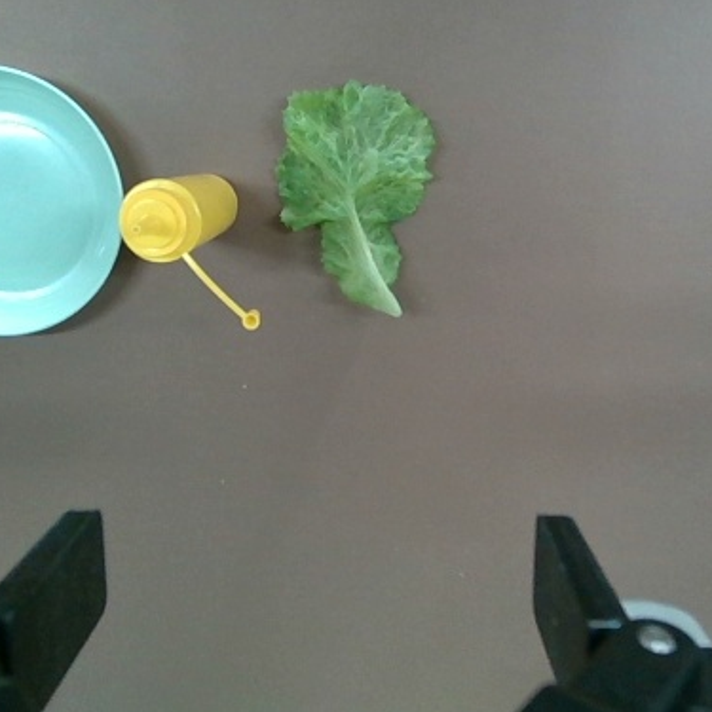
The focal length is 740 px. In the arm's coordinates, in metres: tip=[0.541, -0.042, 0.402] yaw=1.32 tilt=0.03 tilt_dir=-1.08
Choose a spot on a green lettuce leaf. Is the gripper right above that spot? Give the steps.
Green lettuce leaf: at (356, 175)
Where the gripper would land: (366, 278)
Offset right in the image ≈ -0.006 m
Offset up in the image ≈ 0.074 m
Image right, in the arm's axes = (cos(yaw), sin(yaw)) = (cos(1.32), sin(1.32)) = (0.248, 0.969)
Image up, in the arm's axes = (-sin(yaw), cos(yaw)) = (-0.969, 0.248)
Move = offset right × image right + offset up × image up = -0.006 × (0.248, 0.969) + 0.074 × (-0.969, 0.248) = (-0.073, 0.013) m
New position = tip + move = (0.541, -0.042) + (-0.073, 0.013) = (0.468, -0.029) m
Length of the move = √((-0.073)² + 0.013²) = 0.074 m
Lined up (within 0.02 m)? 0.074 ≥ 0.02, so no
